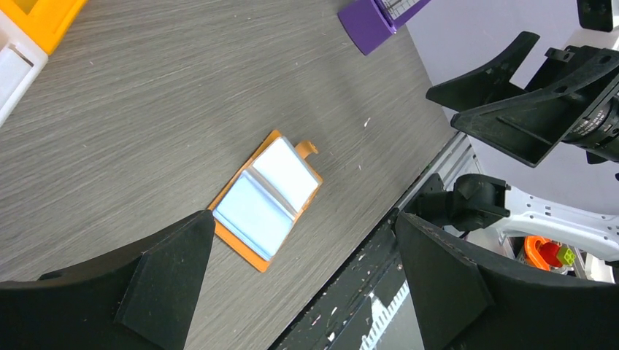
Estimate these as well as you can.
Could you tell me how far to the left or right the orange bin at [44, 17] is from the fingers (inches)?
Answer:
Left by 8.4 inches
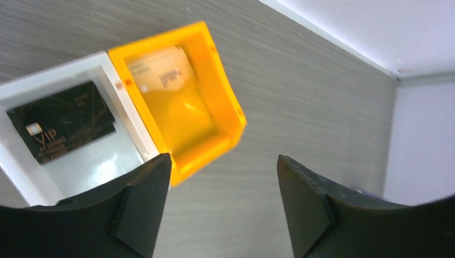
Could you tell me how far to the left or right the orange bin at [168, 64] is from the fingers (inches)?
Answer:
Left by 3.1 inches
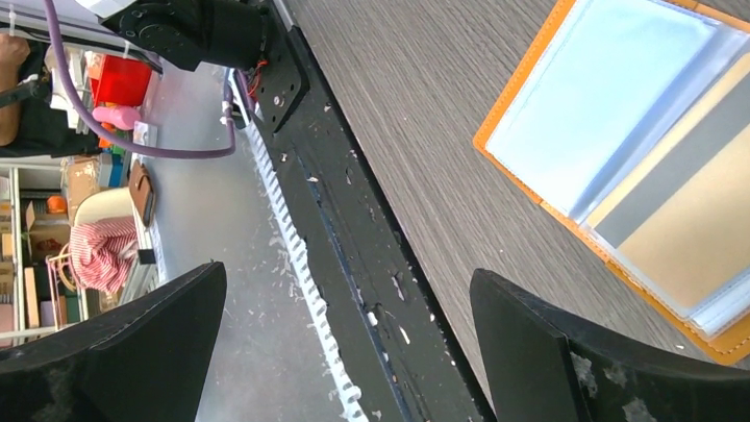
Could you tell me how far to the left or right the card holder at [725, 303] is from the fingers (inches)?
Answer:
Right by 5.7 inches
